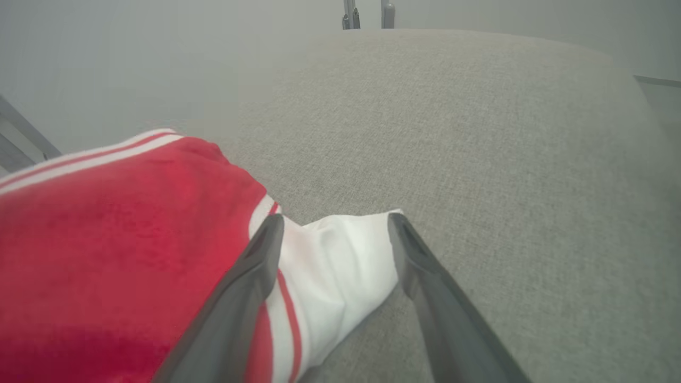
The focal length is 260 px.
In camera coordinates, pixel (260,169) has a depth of 199 mm.
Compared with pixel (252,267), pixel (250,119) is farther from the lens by 181 mm.
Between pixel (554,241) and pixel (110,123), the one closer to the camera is pixel (554,241).
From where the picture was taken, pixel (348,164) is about 192 mm away.
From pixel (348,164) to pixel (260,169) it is 68 mm.
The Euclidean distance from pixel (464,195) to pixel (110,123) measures 611 mm.
